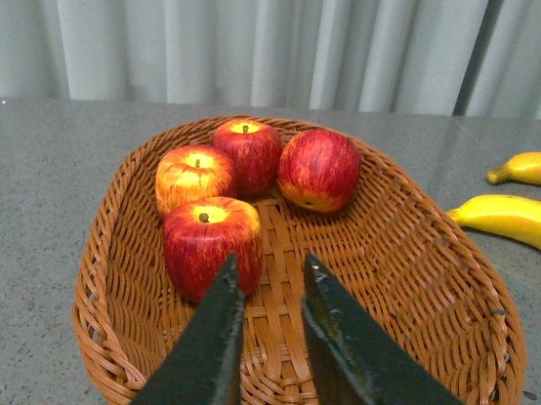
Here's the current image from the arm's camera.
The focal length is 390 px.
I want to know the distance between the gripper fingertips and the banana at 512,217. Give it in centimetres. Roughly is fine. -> It's 35 centimetres.
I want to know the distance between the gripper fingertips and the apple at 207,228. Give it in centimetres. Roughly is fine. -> It's 14 centimetres.
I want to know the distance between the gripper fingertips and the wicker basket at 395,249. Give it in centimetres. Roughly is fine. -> It's 23 centimetres.
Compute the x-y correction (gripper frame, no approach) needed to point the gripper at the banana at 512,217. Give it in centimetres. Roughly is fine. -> The alignment correction needed for the banana at 512,217 in gripper coordinates is 25 centimetres to the right and 14 centimetres down.
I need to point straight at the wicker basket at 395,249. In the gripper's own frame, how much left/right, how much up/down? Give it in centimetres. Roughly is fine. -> The gripper should go 12 centimetres to the right and 12 centimetres down.
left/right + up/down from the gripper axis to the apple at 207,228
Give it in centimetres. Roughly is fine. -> Aligning the claw with the apple at 207,228 in the gripper's frame takes 2 centimetres to the left and 8 centimetres down.
